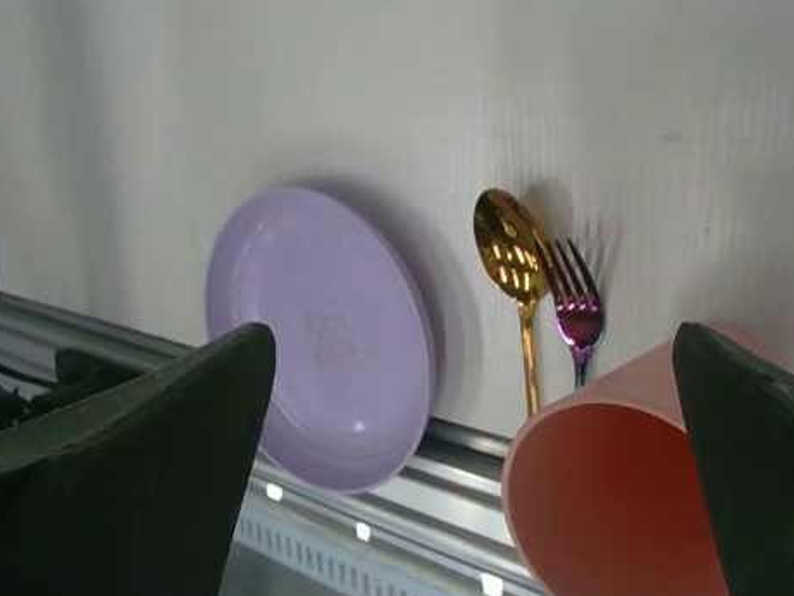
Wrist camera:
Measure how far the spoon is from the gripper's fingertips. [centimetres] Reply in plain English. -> My estimate: 19.2 centimeters.
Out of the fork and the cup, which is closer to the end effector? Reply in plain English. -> The cup is nearer.
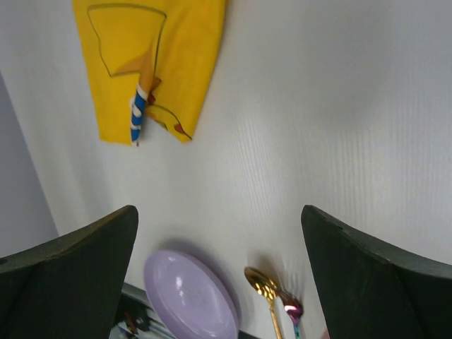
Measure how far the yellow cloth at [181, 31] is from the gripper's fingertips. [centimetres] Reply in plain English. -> My estimate: 23.5 centimeters.
